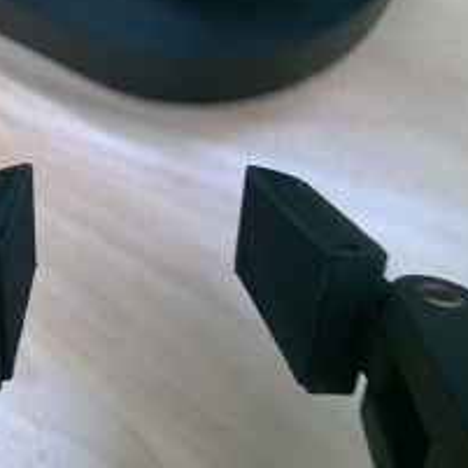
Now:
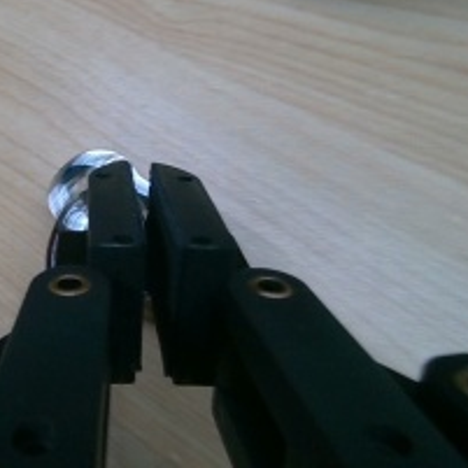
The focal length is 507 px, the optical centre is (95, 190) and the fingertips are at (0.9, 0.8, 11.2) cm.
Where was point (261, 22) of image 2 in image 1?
[76, 146]
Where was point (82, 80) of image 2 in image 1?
out of view
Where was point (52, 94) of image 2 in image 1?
out of view
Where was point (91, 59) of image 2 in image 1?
out of view
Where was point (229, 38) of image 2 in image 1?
[48, 162]
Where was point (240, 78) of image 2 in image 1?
[53, 201]
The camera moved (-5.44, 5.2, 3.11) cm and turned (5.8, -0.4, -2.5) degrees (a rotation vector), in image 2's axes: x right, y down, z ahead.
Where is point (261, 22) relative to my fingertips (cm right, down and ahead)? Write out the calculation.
In image 1: (76, 146)
Lens distortion: small
Corrected for the turn = (76, 146) rotated by (-5.8, 0.4, 2.5) degrees = (80, 197)
Parallax in x = 80 - 261 = -181 px
Pixels from centre = 80 - 95 = -15 px
Depth = (focal length * move right - pixels from centre * move ahead) / parallax = (507 * (-5.44) - (-15) * 3.11) / (-181) = (-2758.08 - (-46.65)) / (-181) = -2711.43 / (-181) = 15.0 cm
Right of the camera = (x - centre x) * depth / focal length = (261 - 95) * 15.0 / 507 = 4.9 cm
Down from the camera = (y - centre y) * depth / focal length = (22 - 190) * 15.0 / 507 = -5.0 cm
Offset = (right, down, depth) - fingertips = (4.9, -5.0, 15.0) - (0.9, 0.8, 11.2) = (4.0, -5.8, 3.8) cm
Would the fingertips close on that exact spot? no
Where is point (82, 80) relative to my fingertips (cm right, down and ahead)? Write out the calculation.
In image 1: out of view, so can't triangulate
Depth: about 14.8 cm
Right of the camera = (x - centre x) * depth / focal length = (82 - 95) * 14.8 / 507 = -0.4 cm
Down from the camera = (y - centre y) * depth / focal length = (80 - 190) * 14.8 / 507 = -3.2 cm
Offset = (right, down, depth) - fingertips = (-0.4, -3.2, 14.8) - (0.9, 0.8, 11.2) = (-1.3, -4.0, 3.6) cm
Would the fingertips close on that exact spot? no
